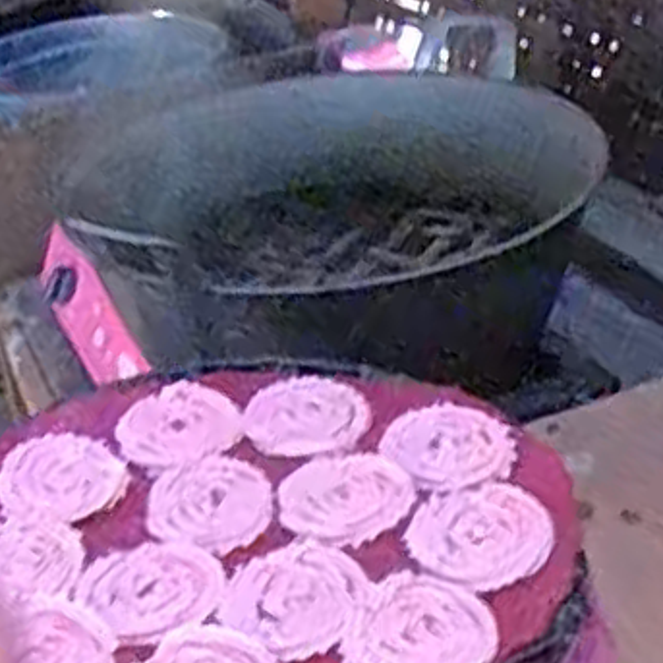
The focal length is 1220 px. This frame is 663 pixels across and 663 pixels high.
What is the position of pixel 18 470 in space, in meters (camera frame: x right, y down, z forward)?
(-0.183, 0.081, 0.709)

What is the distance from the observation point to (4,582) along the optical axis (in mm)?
616

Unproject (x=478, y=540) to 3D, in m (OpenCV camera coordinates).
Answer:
(0.078, 0.111, 0.652)

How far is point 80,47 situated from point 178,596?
1.403 meters

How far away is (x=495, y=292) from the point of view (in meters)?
1.002

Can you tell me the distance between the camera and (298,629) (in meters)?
0.597

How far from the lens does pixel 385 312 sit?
94.8 centimetres

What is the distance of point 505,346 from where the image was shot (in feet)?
3.369

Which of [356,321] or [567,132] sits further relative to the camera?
[567,132]

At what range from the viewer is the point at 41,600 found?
1.957ft

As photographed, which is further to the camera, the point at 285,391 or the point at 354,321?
the point at 354,321

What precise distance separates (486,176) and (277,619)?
0.696 m

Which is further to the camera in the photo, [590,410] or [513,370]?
[513,370]

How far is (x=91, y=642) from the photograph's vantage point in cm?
58.2

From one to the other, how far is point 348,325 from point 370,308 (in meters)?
0.022

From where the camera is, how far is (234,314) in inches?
35.27

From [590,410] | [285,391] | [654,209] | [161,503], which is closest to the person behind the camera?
[161,503]

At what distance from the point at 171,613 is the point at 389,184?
66.8 centimetres

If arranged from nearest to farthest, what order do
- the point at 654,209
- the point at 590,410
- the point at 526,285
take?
the point at 590,410
the point at 526,285
the point at 654,209

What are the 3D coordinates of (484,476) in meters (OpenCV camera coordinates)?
(0.087, 0.083, 0.698)

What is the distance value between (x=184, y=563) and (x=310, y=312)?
32.0cm

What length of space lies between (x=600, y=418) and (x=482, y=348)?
13.7 centimetres

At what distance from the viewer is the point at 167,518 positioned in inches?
26.42
